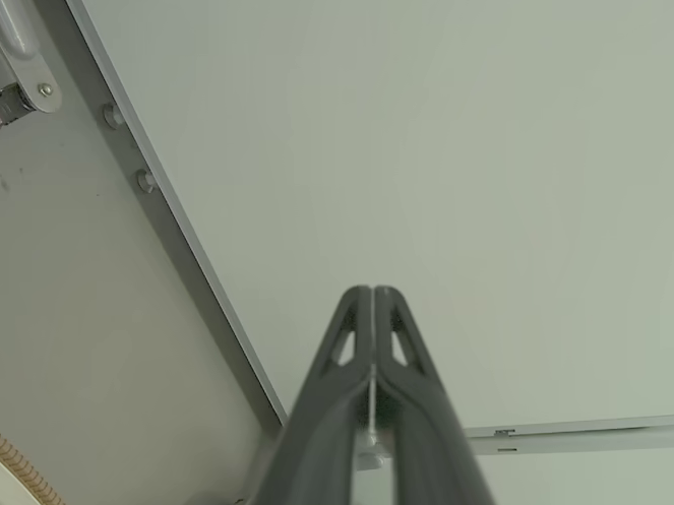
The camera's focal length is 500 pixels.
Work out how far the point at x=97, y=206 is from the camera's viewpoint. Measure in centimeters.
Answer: approx. 68.0 cm
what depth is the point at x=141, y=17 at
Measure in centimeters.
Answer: approx. 59.9 cm
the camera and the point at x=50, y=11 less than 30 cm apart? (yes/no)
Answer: no
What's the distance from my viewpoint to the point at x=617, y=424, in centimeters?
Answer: approx. 77.1 cm
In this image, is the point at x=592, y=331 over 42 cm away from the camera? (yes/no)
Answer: yes
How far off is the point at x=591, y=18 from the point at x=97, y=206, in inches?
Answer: approx. 24.9 in
